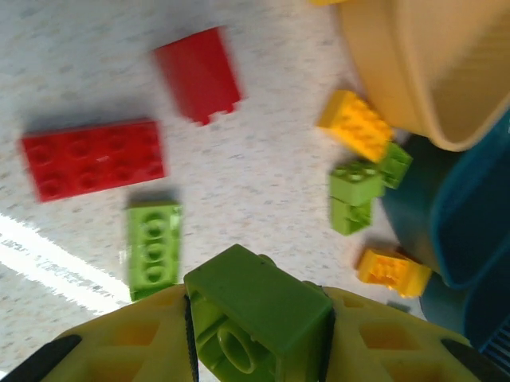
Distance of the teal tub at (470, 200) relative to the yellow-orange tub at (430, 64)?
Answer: Approximately 188 mm
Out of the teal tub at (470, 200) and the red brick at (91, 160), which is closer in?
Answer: The red brick
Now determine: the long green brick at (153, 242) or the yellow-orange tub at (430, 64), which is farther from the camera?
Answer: The yellow-orange tub
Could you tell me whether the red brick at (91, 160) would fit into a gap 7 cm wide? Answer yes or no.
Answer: Yes
